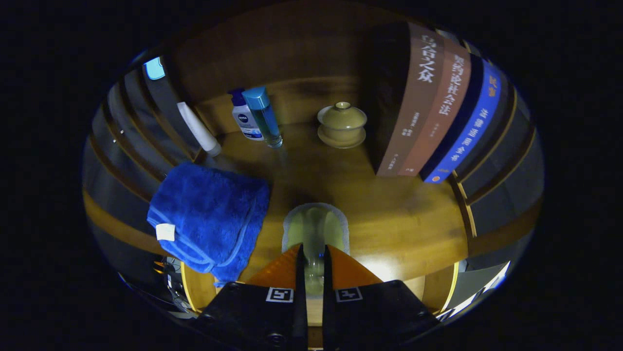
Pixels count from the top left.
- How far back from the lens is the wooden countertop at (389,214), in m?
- ~0.205 m
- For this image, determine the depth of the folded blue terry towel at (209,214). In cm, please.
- ~16.4 cm
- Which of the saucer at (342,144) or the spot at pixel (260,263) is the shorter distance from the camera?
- the spot at pixel (260,263)
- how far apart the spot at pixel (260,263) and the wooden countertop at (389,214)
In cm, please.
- ~19.5 cm
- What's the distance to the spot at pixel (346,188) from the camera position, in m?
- ~0.235 m
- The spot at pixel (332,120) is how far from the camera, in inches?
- ~9.2 in
